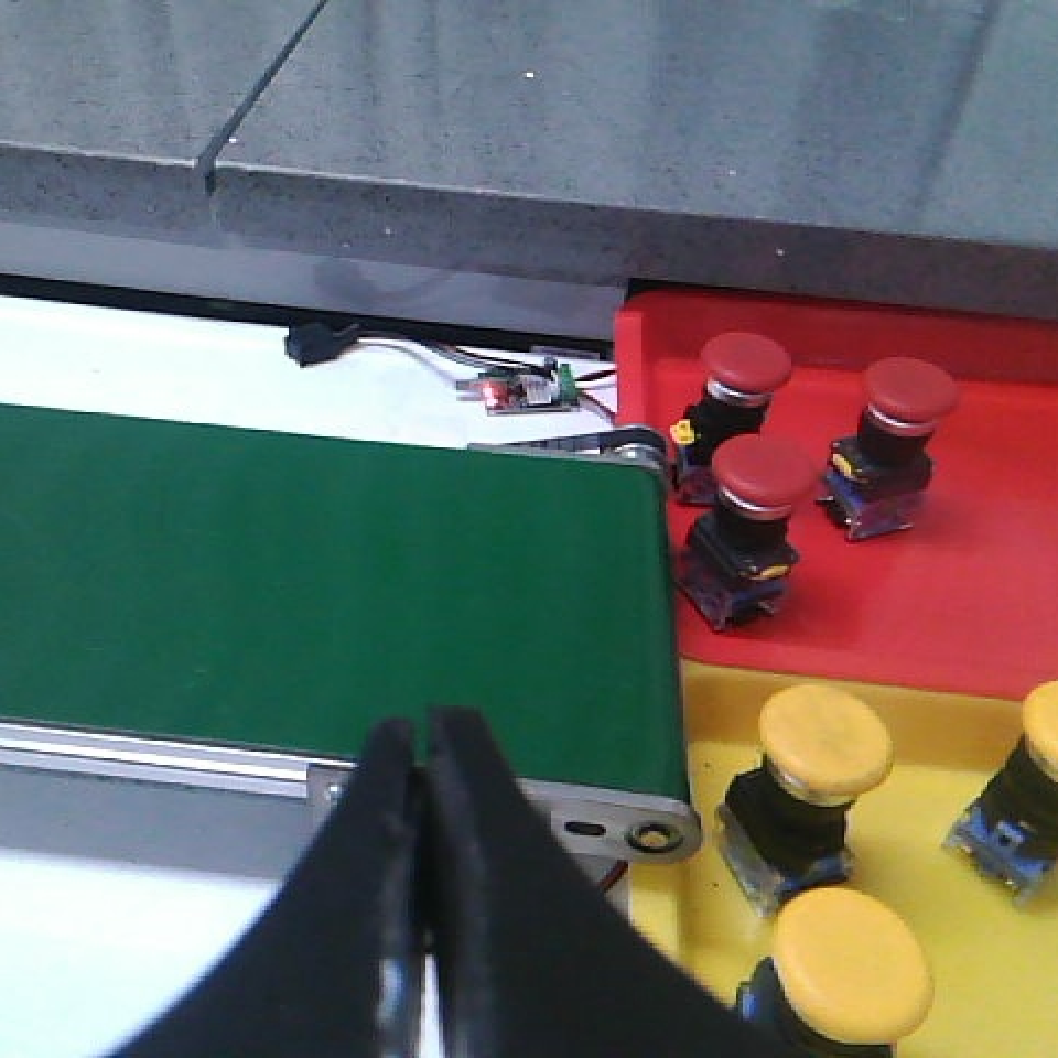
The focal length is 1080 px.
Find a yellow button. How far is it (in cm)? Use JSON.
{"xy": [854, 970], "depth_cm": 26.3}
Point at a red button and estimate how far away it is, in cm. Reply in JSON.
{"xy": [746, 362], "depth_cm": 45.3}
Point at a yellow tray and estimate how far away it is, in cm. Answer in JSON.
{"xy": [1030, 981], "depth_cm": 34.1}
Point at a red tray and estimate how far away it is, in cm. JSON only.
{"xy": [997, 600], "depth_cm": 45.8}
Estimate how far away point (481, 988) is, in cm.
6.8
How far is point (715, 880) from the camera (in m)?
0.365
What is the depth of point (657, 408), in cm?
55.0
